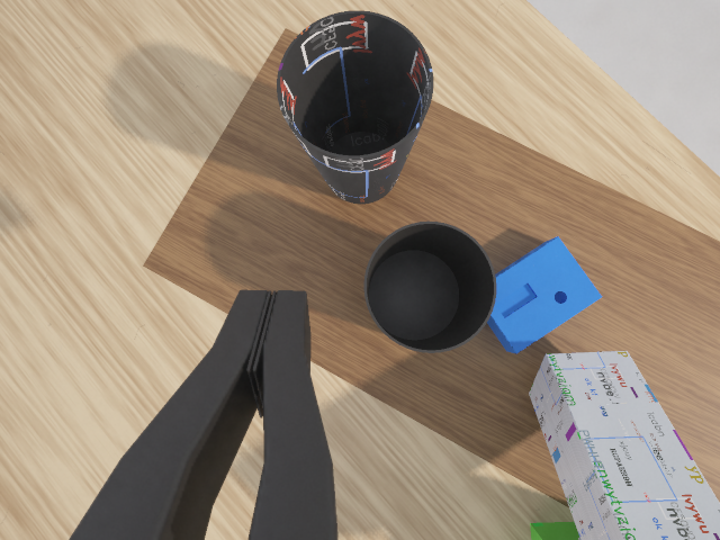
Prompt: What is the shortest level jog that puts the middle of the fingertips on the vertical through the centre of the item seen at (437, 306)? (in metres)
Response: ~0.064 m

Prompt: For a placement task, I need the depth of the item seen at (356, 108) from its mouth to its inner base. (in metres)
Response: ~0.114 m

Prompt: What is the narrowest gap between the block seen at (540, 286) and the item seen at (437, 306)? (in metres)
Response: ~0.005 m

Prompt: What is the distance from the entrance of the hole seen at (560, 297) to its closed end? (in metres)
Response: ~0.008 m

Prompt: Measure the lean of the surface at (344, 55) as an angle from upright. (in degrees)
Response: ~5 degrees

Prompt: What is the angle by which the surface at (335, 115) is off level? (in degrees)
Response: ~85 degrees

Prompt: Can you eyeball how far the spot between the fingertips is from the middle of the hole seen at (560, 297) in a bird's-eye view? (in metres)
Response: ~0.162 m

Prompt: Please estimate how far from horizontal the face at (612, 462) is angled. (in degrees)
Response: ~41 degrees

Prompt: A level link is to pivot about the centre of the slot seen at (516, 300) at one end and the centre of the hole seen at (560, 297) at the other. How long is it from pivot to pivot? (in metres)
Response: ~0.030 m

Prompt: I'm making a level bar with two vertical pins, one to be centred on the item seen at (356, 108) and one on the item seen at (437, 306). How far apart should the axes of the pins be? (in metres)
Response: ~0.107 m

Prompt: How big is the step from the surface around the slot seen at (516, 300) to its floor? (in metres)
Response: ~0.003 m

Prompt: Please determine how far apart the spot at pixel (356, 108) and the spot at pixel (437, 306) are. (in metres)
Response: ~0.155 m

